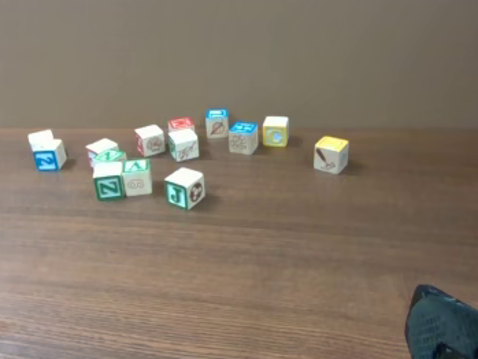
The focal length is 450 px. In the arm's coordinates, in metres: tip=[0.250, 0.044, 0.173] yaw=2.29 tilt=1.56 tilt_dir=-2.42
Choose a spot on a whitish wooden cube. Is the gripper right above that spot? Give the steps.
Whitish wooden cube: pixel (184, 184)
Spot straight below the gripper: below the image
Error right in the image: about -0.023 m
Error up in the image: about 0.322 m
Image right, in the arm's axes = (cos(yaw), sin(yaw)) = (cos(2.29), sin(2.29)) = (-0.659, 0.752)
Image up, in the arm's axes = (-sin(yaw), cos(yaw)) = (-0.752, -0.659)
Move = error right * image right + error up * image up = -0.023 * (-0.659, 0.752) + 0.322 * (-0.752, -0.659) = (-0.227, -0.229) m
New position = tip + move = (0.250, 0.044) + (-0.227, -0.229) = (0.023, -0.185) m
Length of the move = sqrt((-0.227)^2 + (-0.229)^2) = 0.322 m
Lined up (within 0.02 m)? 0.322 >= 0.02, so no
